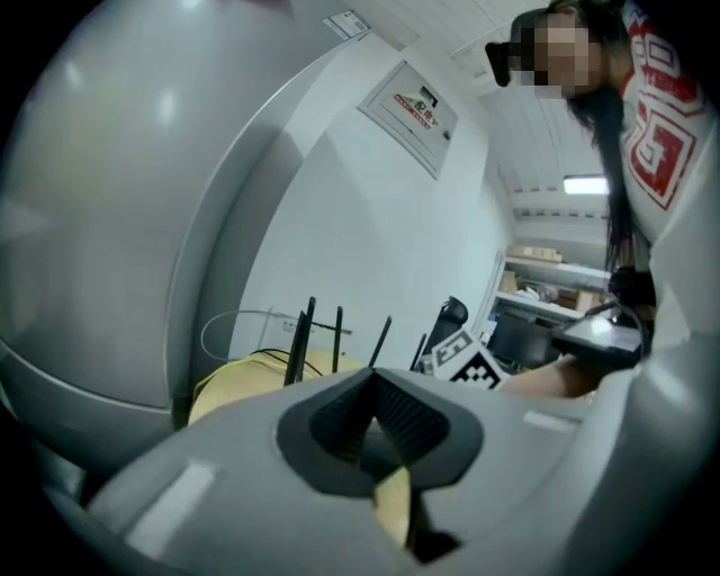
farther target (the table located at (x=243, y=378), the point at (x=246, y=246)): the point at (x=246, y=246)
closer one (the point at (x=498, y=191), the point at (x=414, y=153)): the point at (x=414, y=153)
camera-to-point at (x=249, y=298) distance: 444 mm
the point at (x=433, y=133) vs the point at (x=260, y=324) closest: the point at (x=260, y=324)
the point at (x=335, y=281) z-depth: 554 mm
line length the table located at (x=243, y=378) to the point at (x=260, y=324): 220 mm
Euclidean the point at (x=246, y=246)–the point at (x=433, y=133): 922 mm
